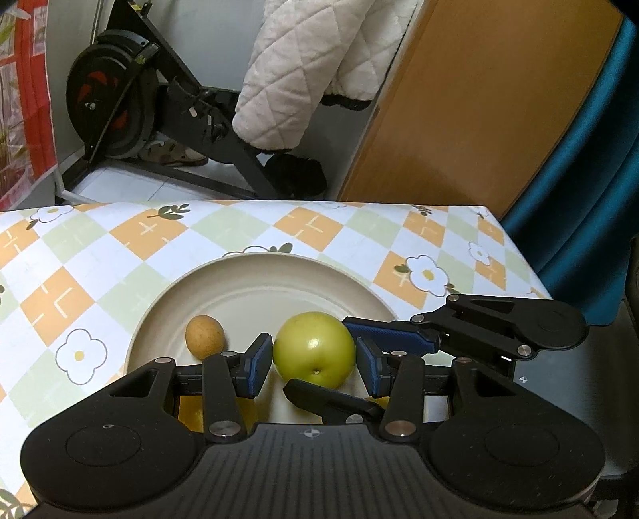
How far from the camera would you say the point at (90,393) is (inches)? Approx. 5.6 in.
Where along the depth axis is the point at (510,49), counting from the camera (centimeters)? Approx. 27.8 cm.
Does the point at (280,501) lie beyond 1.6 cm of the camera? Yep.
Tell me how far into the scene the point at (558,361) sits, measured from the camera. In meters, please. Approx. 0.096 m.
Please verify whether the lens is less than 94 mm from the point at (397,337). Nope.
